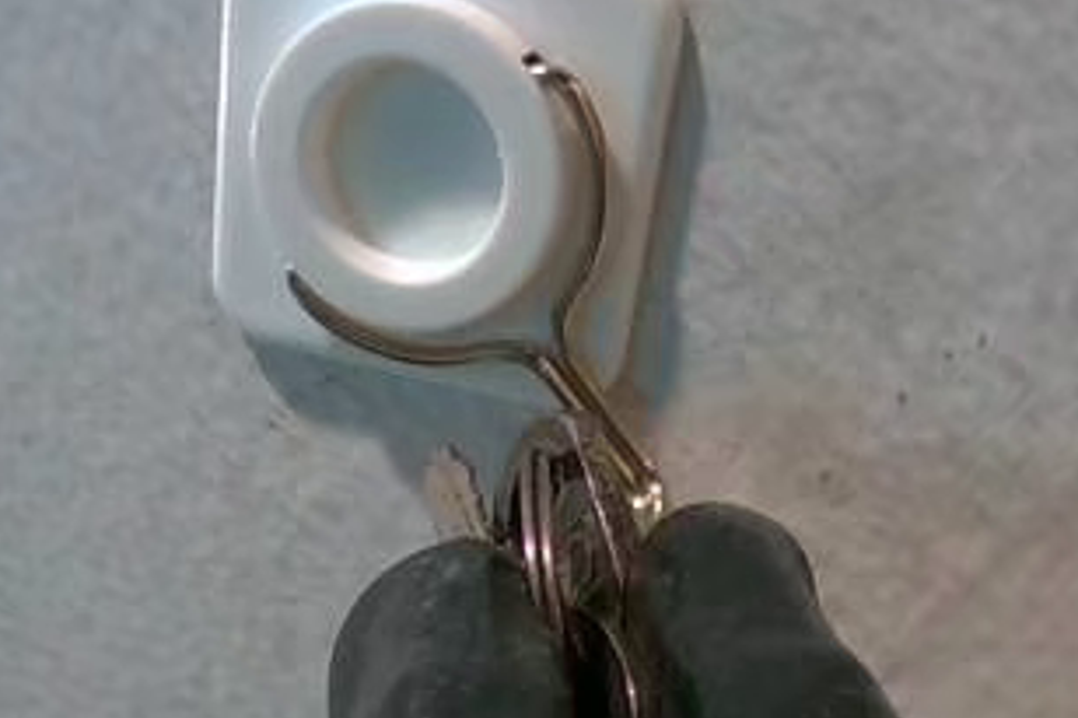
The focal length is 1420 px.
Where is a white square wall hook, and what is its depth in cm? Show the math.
Location: (400, 166)
Endpoints: (222, 106), (661, 178)
Apparent span = √((661 - 222)² + (178 - 106)²) = 445 px
Real span ≈ 4.1 cm
Depth = focal length · real span / apparent span = 1420 · 4.1 / 445 = 13.1 cm
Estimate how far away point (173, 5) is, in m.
0.132
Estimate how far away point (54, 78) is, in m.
0.140
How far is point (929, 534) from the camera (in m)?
0.130
